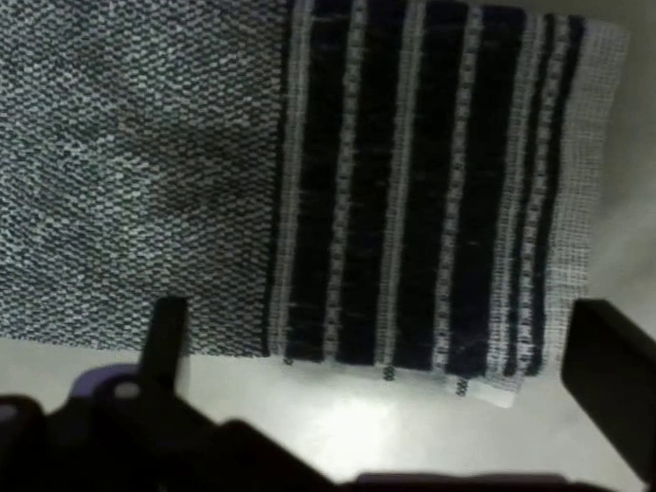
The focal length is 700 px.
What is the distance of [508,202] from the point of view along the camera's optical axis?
255 millimetres

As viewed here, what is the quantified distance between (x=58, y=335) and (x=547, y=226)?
0.614 ft

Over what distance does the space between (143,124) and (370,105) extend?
0.083 m

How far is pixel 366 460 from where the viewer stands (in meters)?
0.281

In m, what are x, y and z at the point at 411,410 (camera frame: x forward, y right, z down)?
(0.278, 0.032, 0.065)

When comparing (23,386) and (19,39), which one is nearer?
(19,39)

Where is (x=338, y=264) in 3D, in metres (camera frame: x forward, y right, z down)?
(0.258, 0.004, 0.007)

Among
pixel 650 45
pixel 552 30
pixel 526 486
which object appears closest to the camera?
pixel 526 486

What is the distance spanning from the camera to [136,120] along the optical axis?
0.251m

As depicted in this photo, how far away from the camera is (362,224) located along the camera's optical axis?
10.13 inches

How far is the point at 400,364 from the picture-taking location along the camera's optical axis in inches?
10.14

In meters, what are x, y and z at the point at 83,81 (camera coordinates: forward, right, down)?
(0.251, -0.091, -0.062)

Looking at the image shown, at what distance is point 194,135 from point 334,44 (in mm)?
60

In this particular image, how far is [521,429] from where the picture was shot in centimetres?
27.7

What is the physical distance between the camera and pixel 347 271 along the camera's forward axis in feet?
0.846

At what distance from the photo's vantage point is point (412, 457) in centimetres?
28.0

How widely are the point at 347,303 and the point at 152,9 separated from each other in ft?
0.425

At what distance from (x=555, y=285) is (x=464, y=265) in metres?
0.032

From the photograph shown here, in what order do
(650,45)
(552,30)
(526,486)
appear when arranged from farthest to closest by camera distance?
(650,45) > (552,30) > (526,486)

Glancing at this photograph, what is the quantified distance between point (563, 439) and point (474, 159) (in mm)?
113

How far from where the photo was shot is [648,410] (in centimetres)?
13.6

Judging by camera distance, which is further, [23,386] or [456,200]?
[23,386]

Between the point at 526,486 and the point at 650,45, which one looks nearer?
the point at 526,486
